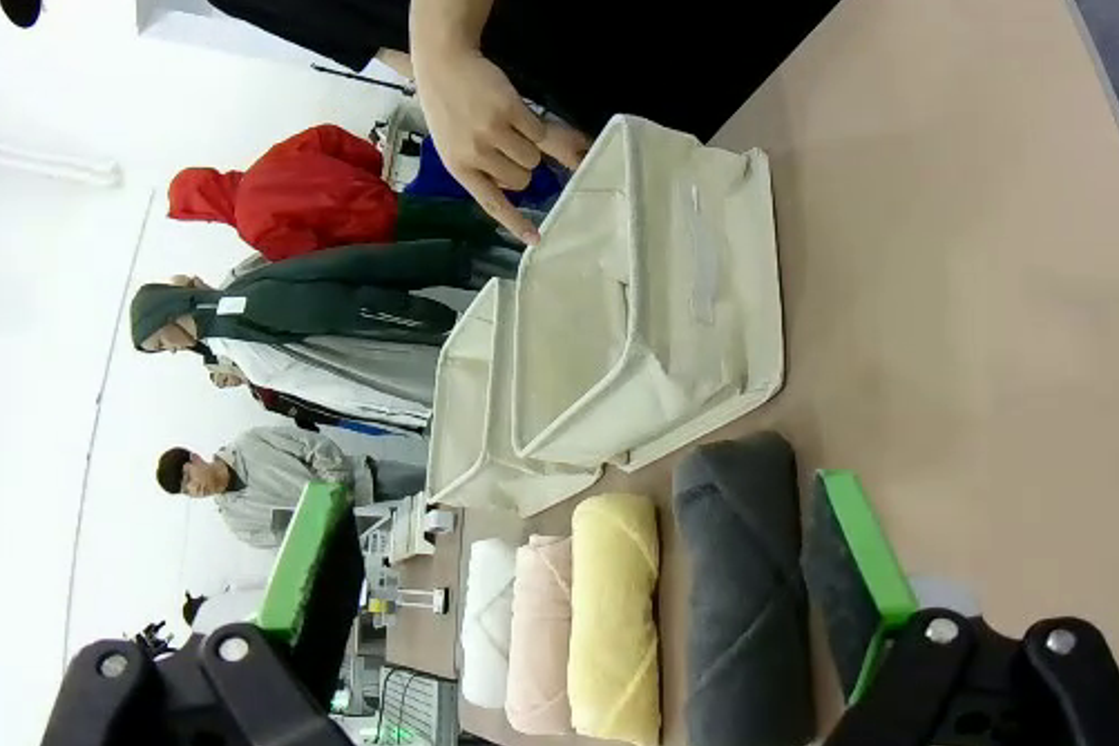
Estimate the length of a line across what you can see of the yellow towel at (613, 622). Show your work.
Physical span ≈ 7.0 cm
Opposite edges: (572, 622), (653, 622)
Apparent span = 653 − 572 = 81 px
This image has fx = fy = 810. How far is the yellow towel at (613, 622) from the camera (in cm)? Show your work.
Distance = focal length × physical span ÷ apparent span = 810 × 7.0 ÷ 81 = 70.0 cm
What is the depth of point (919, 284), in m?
0.47
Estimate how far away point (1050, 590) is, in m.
0.33
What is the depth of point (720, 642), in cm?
47.1
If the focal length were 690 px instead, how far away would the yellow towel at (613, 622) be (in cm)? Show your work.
Distance = focal length × physical span ÷ apparent span = 690 × 7.0 ÷ 81 = 59.6 cm
